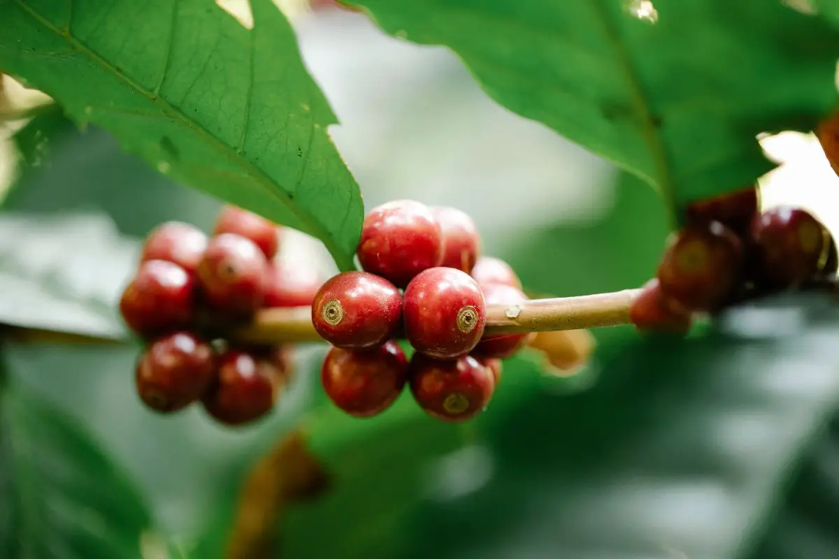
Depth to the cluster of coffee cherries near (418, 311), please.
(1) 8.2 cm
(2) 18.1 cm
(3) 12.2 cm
(2)
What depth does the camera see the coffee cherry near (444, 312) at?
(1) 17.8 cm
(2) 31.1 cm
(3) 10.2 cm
(1)
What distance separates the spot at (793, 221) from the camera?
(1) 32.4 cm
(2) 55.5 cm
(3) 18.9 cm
(3)
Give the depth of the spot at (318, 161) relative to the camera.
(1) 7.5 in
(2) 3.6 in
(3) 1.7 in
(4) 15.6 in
(1)
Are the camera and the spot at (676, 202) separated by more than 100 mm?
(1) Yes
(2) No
(1)
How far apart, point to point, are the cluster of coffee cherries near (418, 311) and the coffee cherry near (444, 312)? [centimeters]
0.5 cm
